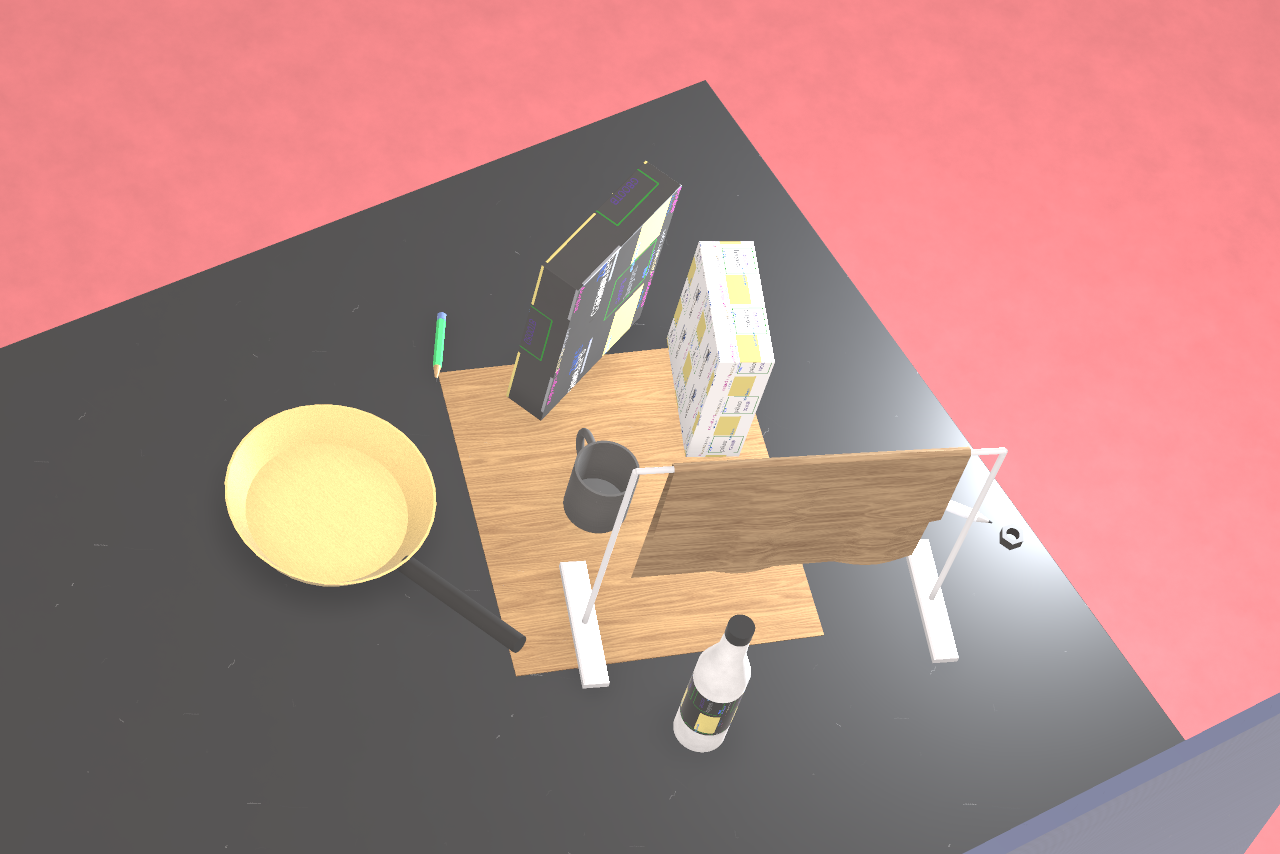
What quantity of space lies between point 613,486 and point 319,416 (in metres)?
0.351

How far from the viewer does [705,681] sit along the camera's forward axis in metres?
3.856

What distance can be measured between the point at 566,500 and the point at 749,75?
1.718 m

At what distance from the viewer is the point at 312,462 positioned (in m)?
4.079

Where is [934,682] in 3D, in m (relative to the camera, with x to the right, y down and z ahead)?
(0.338, 0.293, 4.076)

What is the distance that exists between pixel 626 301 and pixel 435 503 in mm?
348

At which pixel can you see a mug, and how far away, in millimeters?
(598, 483), 4134 millimeters

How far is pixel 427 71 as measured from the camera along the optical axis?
555.2 cm

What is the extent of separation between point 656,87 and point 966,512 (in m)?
1.599

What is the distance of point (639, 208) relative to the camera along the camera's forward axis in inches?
158.66

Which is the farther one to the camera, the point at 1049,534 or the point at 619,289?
the point at 1049,534

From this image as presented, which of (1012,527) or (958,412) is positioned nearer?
(1012,527)

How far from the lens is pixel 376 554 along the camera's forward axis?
13.216ft

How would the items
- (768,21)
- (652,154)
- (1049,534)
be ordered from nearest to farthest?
(652,154) → (1049,534) → (768,21)

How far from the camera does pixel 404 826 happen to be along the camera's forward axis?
12.639ft

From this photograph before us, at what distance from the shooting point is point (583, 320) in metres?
4.051

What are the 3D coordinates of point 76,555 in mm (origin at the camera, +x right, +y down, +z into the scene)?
(-628, 143, 3961)

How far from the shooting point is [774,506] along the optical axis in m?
3.855

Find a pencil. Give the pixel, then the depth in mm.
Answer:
[439,343], 4195 mm
